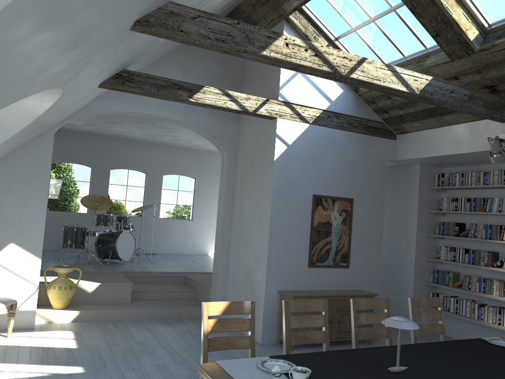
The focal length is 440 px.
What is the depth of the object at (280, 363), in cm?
285.2
